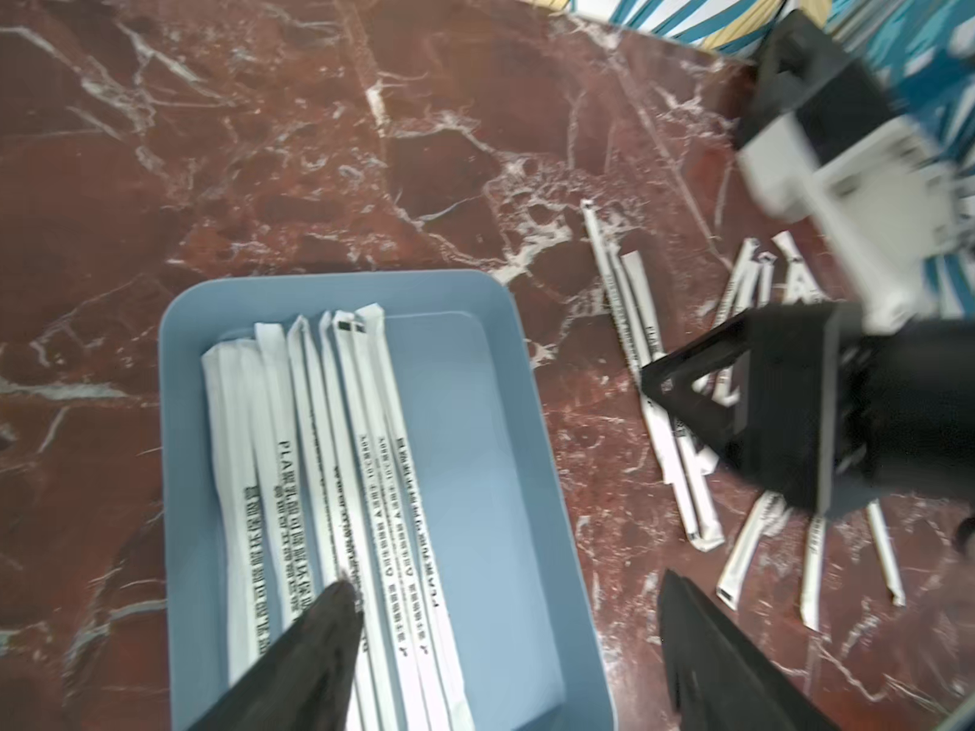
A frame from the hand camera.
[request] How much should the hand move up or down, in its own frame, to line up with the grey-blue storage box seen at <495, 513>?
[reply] 0.107 m down
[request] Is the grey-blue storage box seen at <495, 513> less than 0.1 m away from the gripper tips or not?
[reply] No
